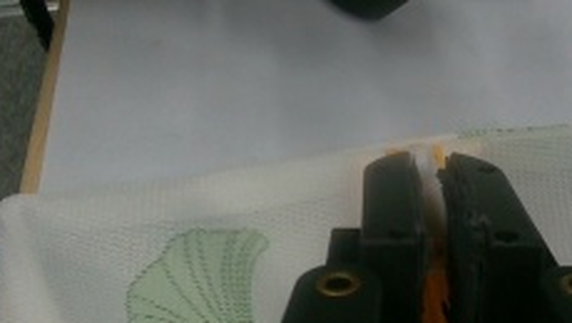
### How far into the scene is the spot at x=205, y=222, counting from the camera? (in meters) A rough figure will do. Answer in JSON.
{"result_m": 0.14}

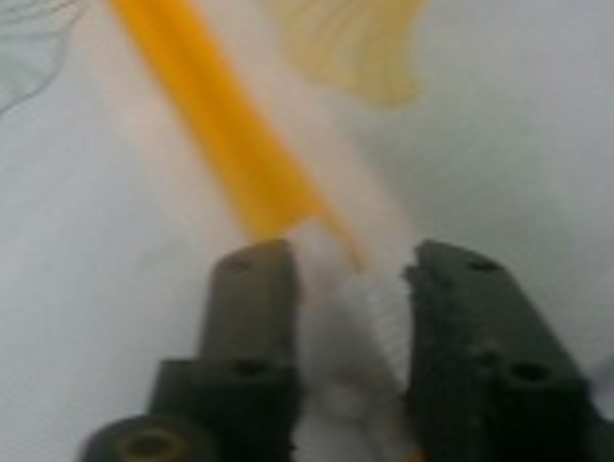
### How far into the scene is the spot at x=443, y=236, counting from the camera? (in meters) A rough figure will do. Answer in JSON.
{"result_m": 0.12}

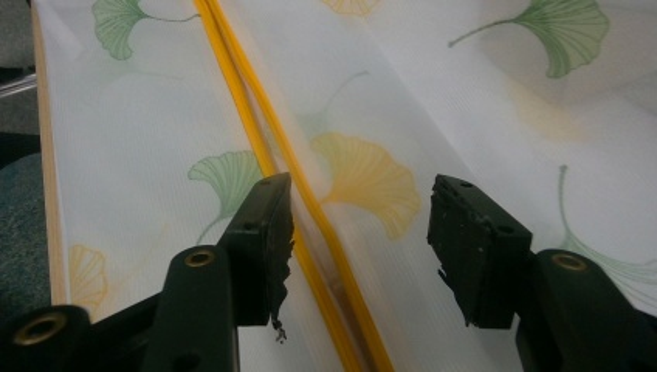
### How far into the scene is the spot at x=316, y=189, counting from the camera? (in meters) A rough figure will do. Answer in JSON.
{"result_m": 0.15}

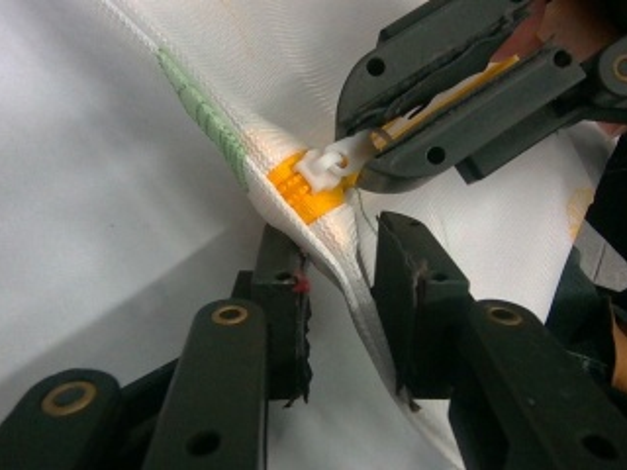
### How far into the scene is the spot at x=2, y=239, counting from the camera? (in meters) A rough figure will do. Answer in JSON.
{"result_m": 0.09}

